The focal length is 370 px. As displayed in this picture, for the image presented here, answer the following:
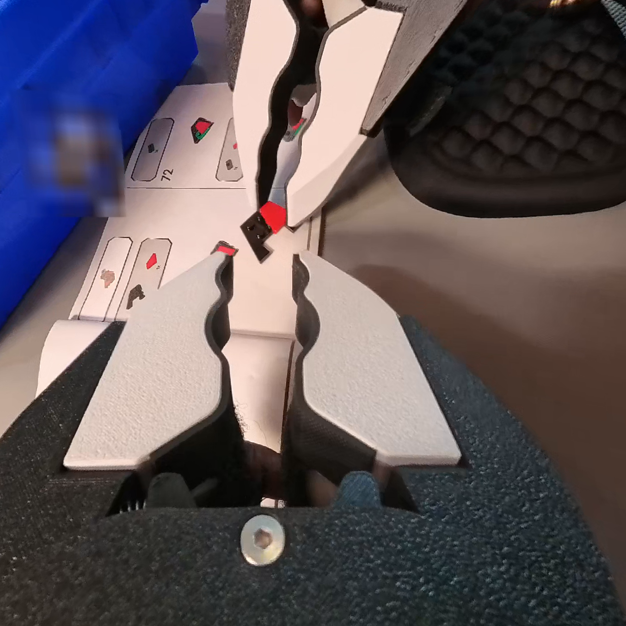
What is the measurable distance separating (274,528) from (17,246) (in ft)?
0.65

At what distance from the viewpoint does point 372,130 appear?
0.473 ft

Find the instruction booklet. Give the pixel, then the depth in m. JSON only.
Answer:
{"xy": [199, 217], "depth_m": 0.201}

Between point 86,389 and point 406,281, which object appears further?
point 406,281

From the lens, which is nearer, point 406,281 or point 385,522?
point 385,522

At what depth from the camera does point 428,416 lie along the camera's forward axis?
7.6cm

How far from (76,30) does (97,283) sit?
0.12m

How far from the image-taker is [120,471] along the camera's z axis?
61 mm

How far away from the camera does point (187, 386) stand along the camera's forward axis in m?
0.08

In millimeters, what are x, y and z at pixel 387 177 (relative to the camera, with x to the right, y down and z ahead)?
(39, -76, 206)

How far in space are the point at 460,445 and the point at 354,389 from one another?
2.0 centimetres

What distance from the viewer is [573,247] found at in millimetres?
187

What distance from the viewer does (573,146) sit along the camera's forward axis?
0.18 meters

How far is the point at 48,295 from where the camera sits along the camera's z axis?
0.19 metres

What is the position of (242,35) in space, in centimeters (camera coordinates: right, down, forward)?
(-3.2, -12.1, 14.9)

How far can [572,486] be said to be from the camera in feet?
0.50

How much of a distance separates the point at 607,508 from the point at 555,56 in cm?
21.2
